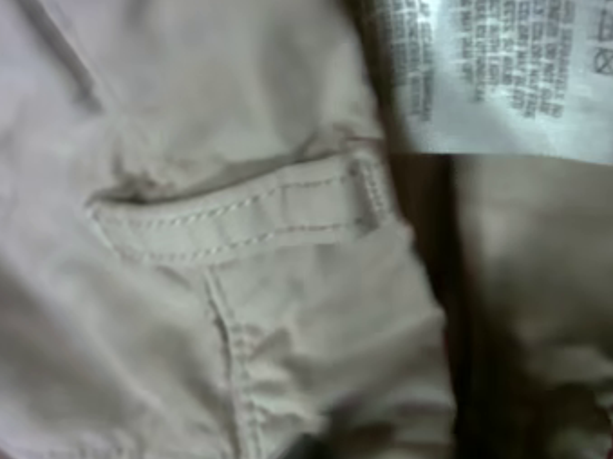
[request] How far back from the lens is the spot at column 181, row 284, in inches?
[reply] 4.3
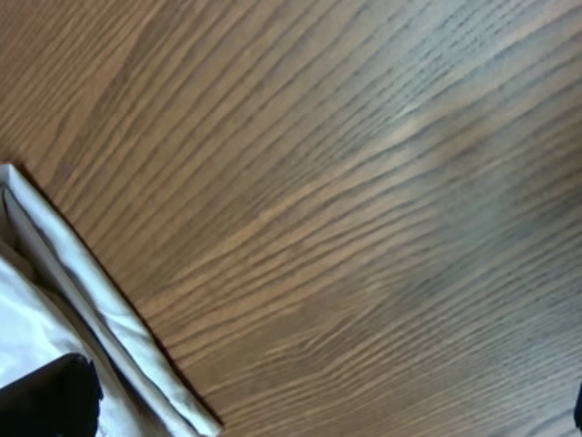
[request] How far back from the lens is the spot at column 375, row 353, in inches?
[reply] 11.1
